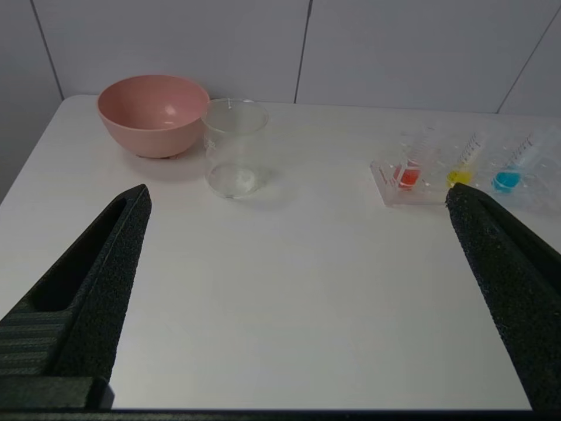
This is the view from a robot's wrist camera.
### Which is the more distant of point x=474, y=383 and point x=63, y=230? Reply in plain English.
Point x=63, y=230.

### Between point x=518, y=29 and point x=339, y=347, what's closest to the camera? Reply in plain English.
point x=339, y=347

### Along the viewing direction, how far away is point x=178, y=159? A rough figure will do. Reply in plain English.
Point x=178, y=159 sits about 53 cm away.

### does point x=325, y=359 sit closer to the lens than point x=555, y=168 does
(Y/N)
Y

